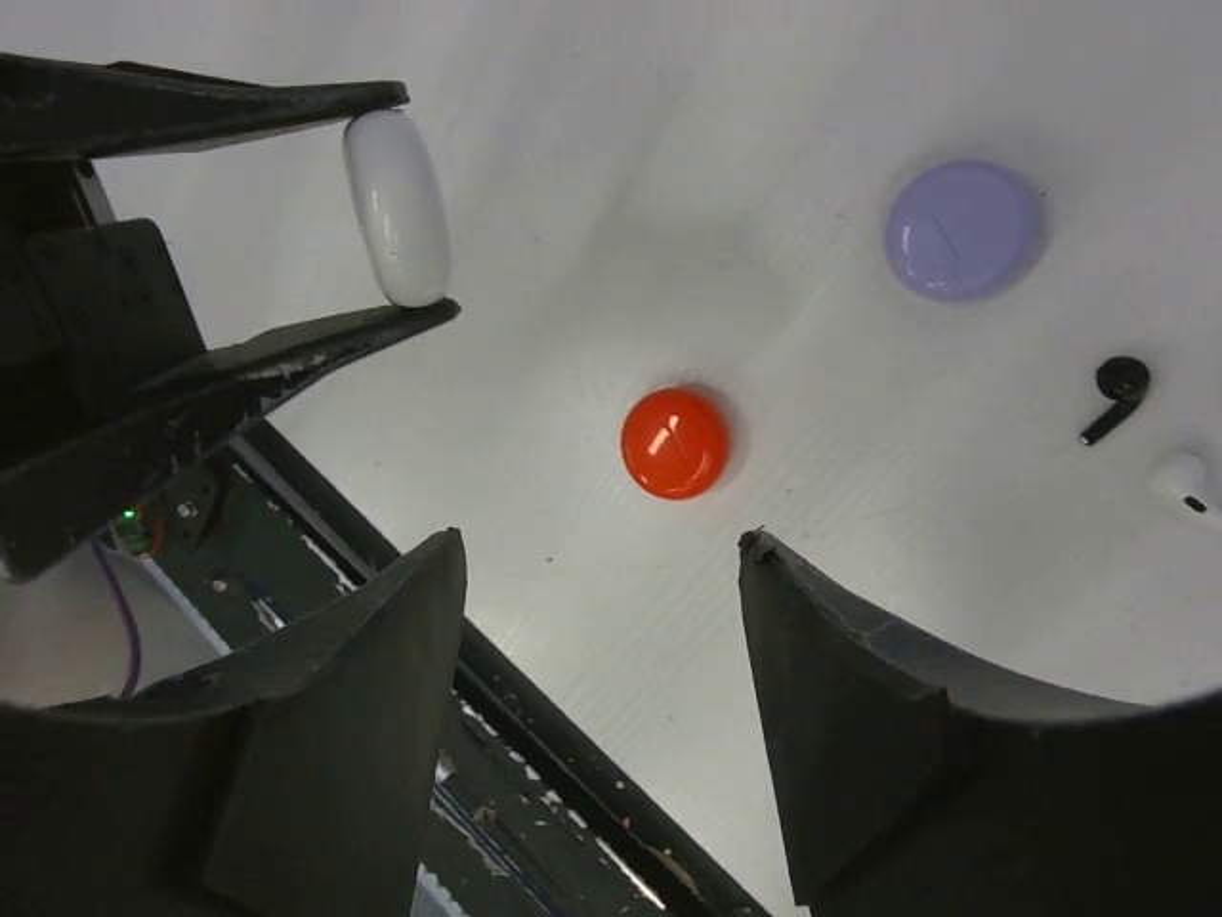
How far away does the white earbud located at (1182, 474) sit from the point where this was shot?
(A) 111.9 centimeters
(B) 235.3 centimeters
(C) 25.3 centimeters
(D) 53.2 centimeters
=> C
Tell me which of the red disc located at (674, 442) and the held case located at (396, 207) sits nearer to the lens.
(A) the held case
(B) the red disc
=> A
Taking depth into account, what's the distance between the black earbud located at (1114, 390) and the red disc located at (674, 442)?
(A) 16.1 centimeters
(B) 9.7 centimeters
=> A
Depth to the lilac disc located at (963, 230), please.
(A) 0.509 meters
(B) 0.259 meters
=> B
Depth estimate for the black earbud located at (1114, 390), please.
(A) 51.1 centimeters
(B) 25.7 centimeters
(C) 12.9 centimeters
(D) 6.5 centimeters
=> B
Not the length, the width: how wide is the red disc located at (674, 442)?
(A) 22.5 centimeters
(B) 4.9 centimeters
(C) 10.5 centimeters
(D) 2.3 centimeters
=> B
